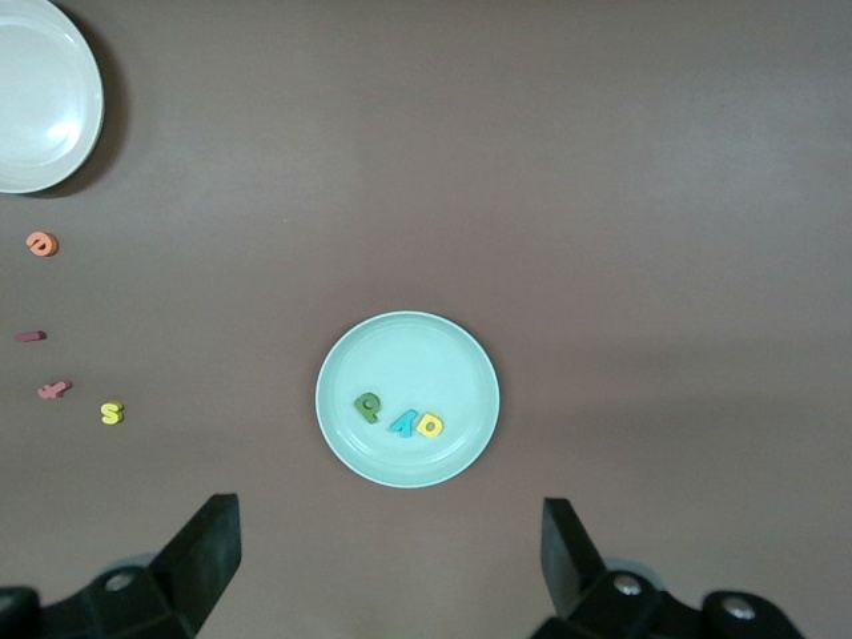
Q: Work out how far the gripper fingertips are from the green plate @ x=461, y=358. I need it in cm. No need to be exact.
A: about 40 cm
